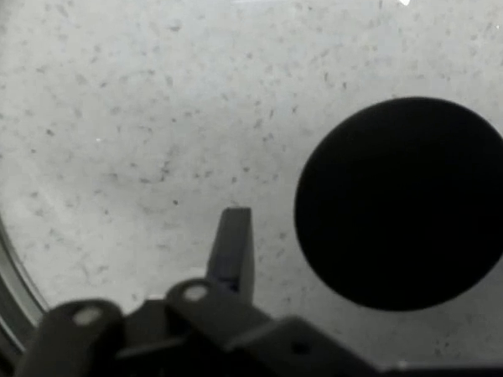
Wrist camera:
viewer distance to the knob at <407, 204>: 15.1 cm
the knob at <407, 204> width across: 5.7 cm
